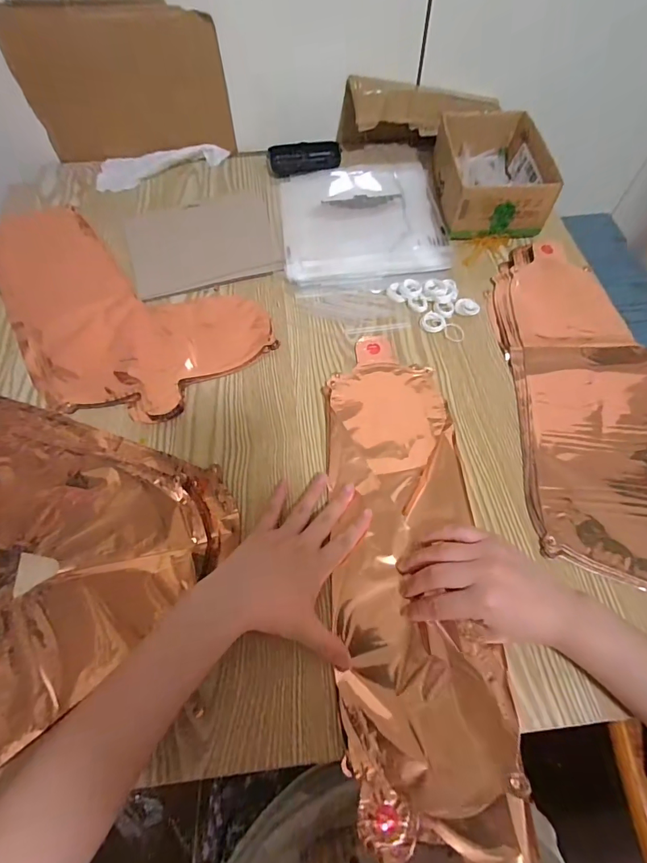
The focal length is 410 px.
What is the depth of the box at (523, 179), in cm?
55.9
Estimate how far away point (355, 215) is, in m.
0.560
